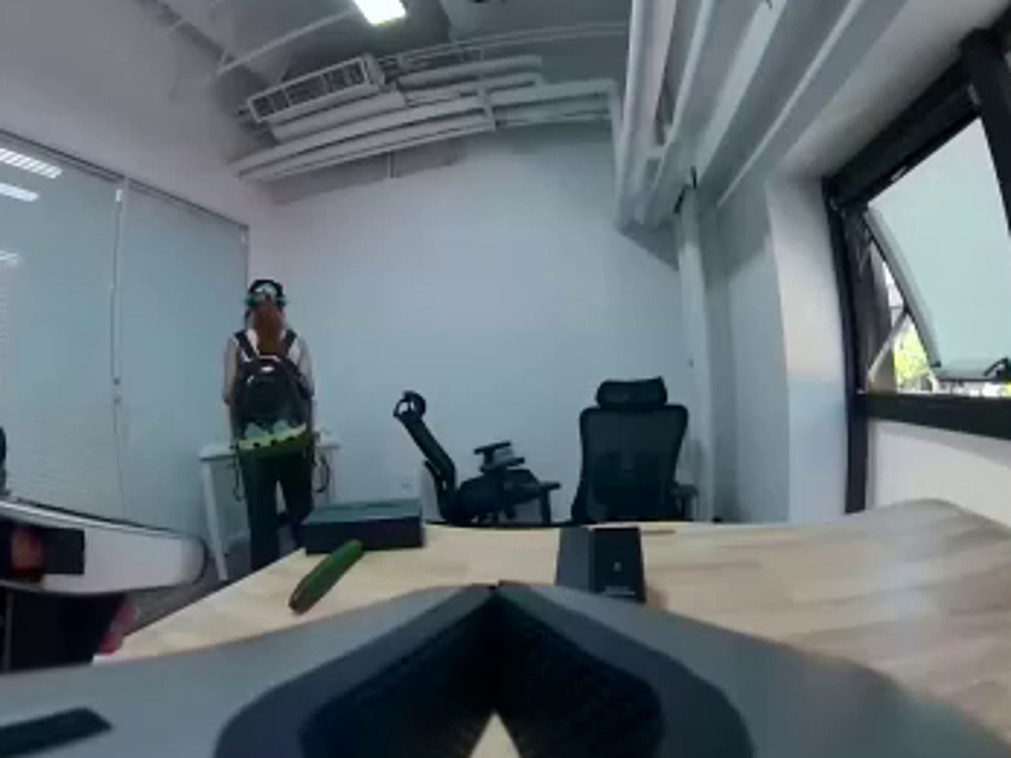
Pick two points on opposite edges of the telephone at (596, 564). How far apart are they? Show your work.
Real span ≈ 11.2 cm
Endpoints: (557, 564), (642, 564)
Span in the image = 642 - 557 = 85 px
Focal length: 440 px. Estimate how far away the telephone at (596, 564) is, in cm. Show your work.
Distance = focal length × real span / span in the image = 440 × 11.2 / 85 = 58.0 cm
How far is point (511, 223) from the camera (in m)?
2.784
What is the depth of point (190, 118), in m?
2.375
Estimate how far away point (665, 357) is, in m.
2.560
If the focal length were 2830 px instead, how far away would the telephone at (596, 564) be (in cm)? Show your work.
Distance = focal length × real span / span in the image = 2830 × 11.2 / 85 = 372.9 cm
